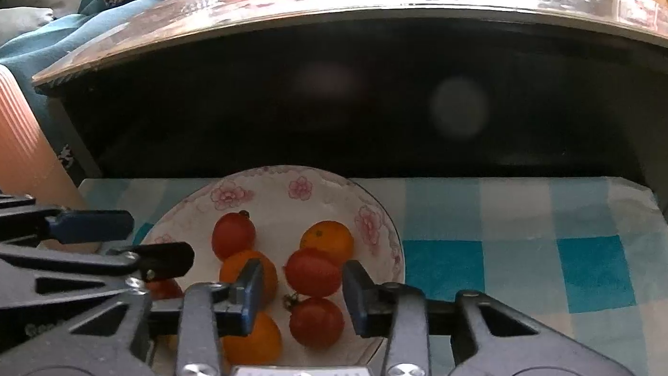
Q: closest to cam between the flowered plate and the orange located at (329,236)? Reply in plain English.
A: Looking at the flowered plate and the orange located at (329,236), the camera sits closer to the orange.
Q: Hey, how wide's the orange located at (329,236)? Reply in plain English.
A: From the image, the width of the orange located at (329,236) is estimated at 2.0 cm.
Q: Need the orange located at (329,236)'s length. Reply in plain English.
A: Along its longest axis, the orange located at (329,236) measures 3.1 cm.
